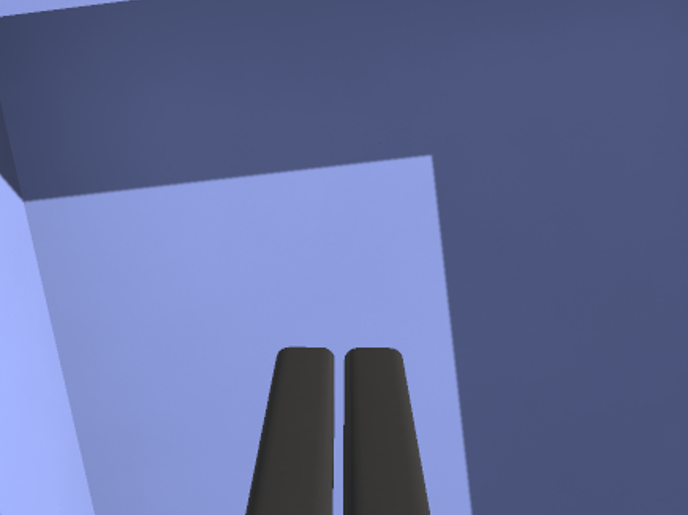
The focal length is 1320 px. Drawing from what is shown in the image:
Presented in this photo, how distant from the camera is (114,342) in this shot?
1.085ft

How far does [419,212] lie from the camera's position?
0.316m

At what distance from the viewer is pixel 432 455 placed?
0.340 metres

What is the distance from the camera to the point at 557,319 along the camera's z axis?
32.5cm

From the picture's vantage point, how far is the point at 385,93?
305 mm

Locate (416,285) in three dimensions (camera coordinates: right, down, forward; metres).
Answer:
(0.018, 0.007, 0.322)

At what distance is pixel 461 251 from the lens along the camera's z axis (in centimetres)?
31.9

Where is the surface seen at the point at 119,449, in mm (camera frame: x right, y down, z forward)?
(-58, 50, 342)

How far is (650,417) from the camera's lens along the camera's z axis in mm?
334

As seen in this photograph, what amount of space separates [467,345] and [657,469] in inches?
2.39

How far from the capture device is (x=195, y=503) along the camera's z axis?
0.347m
